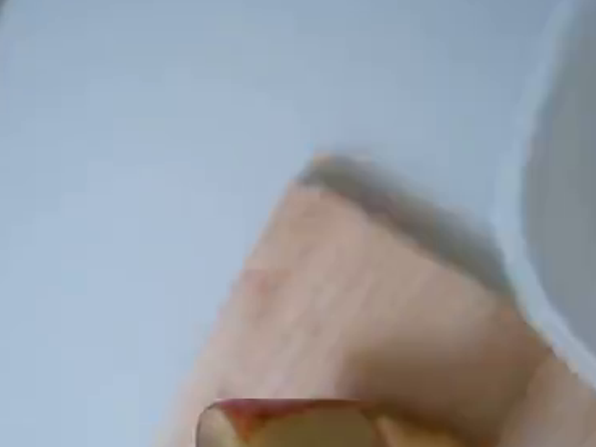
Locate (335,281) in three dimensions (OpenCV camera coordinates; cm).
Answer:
(1.5, 2.3, 22.4)

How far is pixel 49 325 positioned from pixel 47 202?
0.065 meters

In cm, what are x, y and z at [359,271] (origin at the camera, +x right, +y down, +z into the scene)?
(2.4, 1.9, 22.1)

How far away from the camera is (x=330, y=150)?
9.04 inches

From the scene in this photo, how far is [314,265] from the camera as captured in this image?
8.99 inches

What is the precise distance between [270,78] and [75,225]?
12.3 centimetres

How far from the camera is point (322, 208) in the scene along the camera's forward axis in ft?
0.749

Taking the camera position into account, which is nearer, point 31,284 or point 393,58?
point 393,58

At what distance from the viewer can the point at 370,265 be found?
220mm

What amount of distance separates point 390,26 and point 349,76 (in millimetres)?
22

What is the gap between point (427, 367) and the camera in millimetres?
212

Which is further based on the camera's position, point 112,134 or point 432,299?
point 112,134

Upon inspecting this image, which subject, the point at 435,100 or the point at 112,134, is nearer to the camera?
the point at 435,100

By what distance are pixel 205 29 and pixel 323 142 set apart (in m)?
0.076

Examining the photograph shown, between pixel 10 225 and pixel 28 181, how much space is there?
2.7cm

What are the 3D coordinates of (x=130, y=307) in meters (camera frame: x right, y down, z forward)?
(-0.081, 0.040, 0.262)

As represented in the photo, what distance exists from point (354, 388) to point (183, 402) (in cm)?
8.2

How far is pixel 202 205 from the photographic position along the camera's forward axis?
0.249m

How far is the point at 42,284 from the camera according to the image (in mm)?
283

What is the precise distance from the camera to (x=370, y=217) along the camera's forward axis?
22.1 centimetres

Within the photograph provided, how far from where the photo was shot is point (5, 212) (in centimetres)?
29.4
